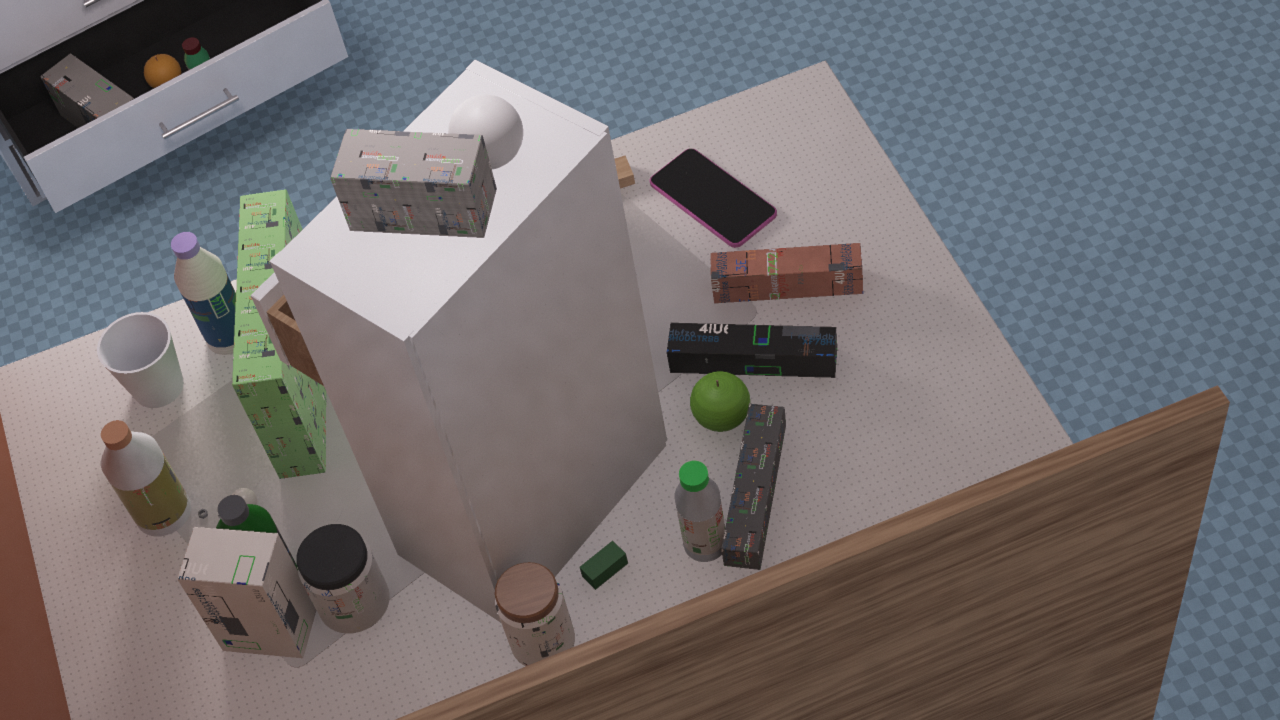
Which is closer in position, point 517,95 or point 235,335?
point 517,95

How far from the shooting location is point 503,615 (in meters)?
1.946

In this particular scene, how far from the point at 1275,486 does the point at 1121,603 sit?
110.9 cm

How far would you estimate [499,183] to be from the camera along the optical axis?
67.58 inches

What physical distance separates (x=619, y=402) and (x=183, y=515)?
53.2cm

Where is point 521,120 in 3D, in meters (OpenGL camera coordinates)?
(-0.105, 0.212, -1.706)

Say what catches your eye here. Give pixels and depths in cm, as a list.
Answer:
- ball (490, 125): 167.6 cm
- phone (713, 197): 235.2 cm

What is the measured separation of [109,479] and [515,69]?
5.664 ft

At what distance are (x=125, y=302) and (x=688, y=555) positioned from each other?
5.493 feet

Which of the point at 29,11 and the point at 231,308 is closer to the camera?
the point at 231,308

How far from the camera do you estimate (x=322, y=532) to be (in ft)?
6.613

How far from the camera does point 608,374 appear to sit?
6.435 feet

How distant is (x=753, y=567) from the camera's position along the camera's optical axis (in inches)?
80.88

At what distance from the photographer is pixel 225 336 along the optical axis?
89.75 inches

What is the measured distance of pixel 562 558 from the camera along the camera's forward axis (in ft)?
6.802

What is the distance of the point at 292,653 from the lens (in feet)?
6.726

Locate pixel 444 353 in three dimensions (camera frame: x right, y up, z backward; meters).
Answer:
(-0.171, 0.006, -1.682)

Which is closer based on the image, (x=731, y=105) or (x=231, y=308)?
(x=231, y=308)
